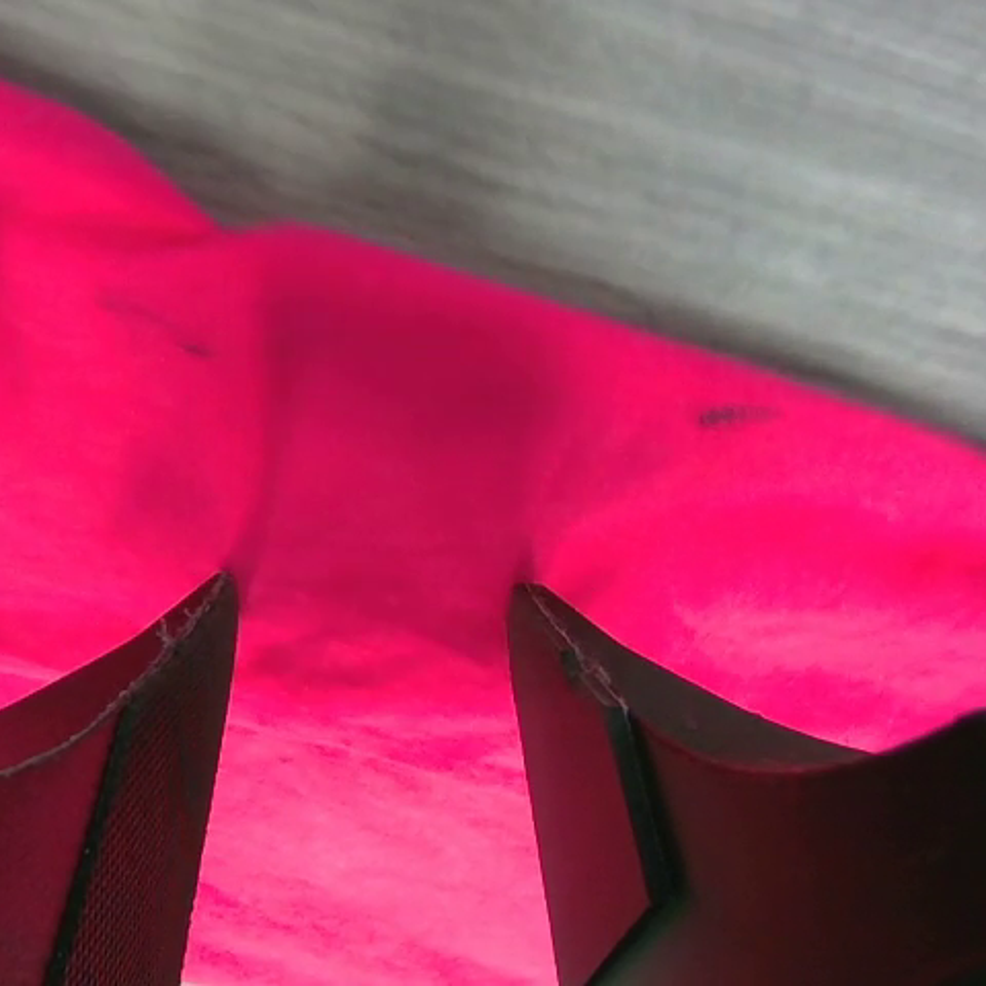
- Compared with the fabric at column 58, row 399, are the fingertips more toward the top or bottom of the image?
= bottom
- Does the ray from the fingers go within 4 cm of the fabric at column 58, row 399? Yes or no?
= no
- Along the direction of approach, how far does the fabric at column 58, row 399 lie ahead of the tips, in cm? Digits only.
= 1.9
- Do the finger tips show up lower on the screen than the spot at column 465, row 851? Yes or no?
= no
